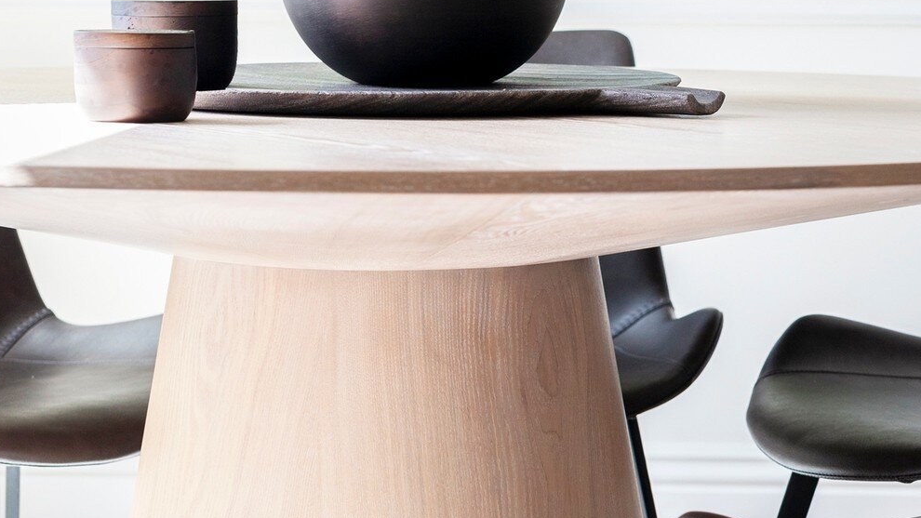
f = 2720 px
Prompt: Could you tell me how far apart the spot at pixel [850, 174] and the wooden tray at [458, 102] really are?
Response: They're about 0.46m apart.

Prompt: How far away from the viewer does the brown ceramic cup at [190, 19] sit?
Response: About 2.32m from the camera.

Prompt: How much farther than the wooden tray at [458, 102] is the black leather dining chair at [643, 343] from the camera?
Response: That's about 0.75m.

Prompt: Find the depth of the spot at pixel [850, 174].
Response: About 1.86m from the camera.

Prompt: Which of the spot at pixel [591, 440] and the spot at pixel [807, 343] is the camera farther from?
Response: The spot at pixel [807, 343] sits farther back.

Prompt: Please determine how far apart the black leather dining chair at [643, 343] and the spot at pixel [807, 343] are.
Response: Just about 0.18m.

Prompt: For this image, determine the depth of the spot at pixel [163, 501].
Response: About 2.34m.

